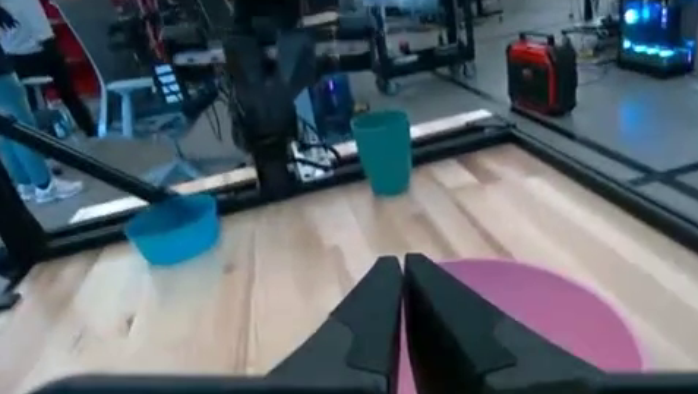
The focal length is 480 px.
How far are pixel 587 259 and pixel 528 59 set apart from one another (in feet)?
9.186

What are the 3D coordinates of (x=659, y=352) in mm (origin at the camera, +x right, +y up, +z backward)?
(223, -111, -334)

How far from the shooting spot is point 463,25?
12.845 ft

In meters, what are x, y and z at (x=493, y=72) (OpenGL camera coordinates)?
(1.143, 0.980, -3.722)

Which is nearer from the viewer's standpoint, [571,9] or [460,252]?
[460,252]

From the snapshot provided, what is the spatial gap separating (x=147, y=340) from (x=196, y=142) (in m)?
2.765

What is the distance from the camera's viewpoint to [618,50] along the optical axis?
3483mm

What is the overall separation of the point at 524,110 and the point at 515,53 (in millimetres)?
369

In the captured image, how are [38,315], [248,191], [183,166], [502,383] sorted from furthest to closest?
[183,166] → [248,191] → [38,315] → [502,383]

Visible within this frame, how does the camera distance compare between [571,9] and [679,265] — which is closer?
[679,265]

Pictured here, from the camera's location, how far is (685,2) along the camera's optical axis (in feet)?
9.861

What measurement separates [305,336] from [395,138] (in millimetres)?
296

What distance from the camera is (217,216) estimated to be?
0.637 meters

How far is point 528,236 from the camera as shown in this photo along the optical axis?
0.498 meters

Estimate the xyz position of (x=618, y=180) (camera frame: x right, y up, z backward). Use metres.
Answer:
(0.308, 0.018, -0.535)

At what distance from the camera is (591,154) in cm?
237.7

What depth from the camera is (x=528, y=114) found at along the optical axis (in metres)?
3.024

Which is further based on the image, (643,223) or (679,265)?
(643,223)

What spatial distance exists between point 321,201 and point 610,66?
374.3 centimetres

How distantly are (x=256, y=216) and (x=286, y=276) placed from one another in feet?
0.577

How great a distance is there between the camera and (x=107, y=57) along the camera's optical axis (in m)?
2.249

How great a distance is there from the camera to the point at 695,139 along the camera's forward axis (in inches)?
91.02

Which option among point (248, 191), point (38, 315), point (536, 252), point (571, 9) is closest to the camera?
point (536, 252)
